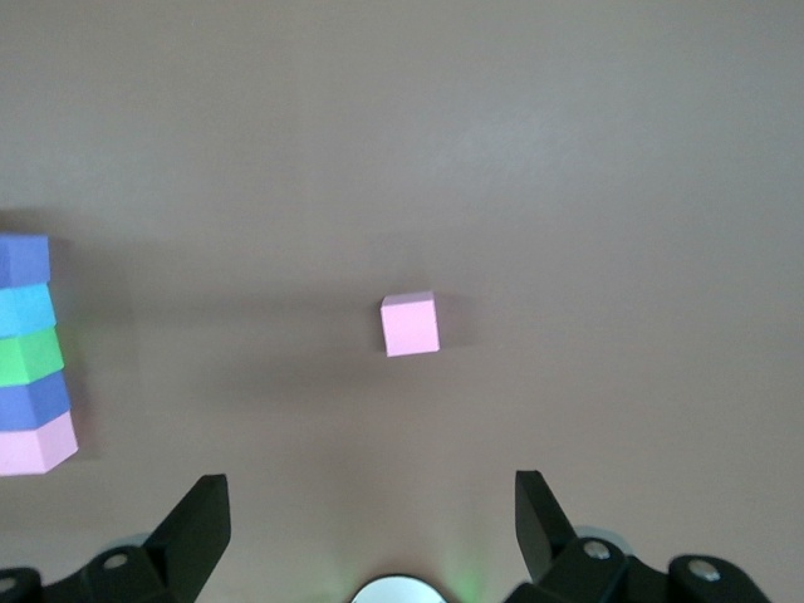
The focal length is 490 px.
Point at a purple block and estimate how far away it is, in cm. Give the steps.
Pixel: (23, 251)
Edge pixels: (25, 234), (25, 285)
Size in pixels = 285 - 234 = 51 px
Actual size ≈ 6.3 cm
Distance from the camera = focal length · actual size / size in pixels = 490 · 6.3 / 51 = 60.5 cm
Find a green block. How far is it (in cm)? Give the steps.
Pixel: (29, 357)
Edge pixels: (23, 335), (33, 380)
Size in pixels = √((33 - 23)² + (380 - 335)²) = 46 px
Actual size ≈ 5.9 cm
Distance from the camera = focal length · actual size / size in pixels = 490 · 5.9 / 46 = 62.8 cm
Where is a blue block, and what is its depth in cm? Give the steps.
Pixel: (32, 405)
Edge pixels: (26, 385), (38, 426)
Size in pixels = √((38 - 26)² + (426 - 385)²) = 43 px
Actual size ≈ 5.6 cm
Distance from the camera = focal length · actual size / size in pixels = 490 · 5.6 / 43 = 63.8 cm
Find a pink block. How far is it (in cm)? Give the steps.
Pixel: (408, 314)
Edge pixels: (383, 326), (436, 321)
Size in pixels = √((436 - 383)² + (326 - 321)²) = 53 px
Actual size ≈ 6.1 cm
Distance from the camera = focal length · actual size / size in pixels = 490 · 6.1 / 53 = 56.4 cm
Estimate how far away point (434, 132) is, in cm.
57.2
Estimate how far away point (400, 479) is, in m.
0.66
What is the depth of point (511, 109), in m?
0.56
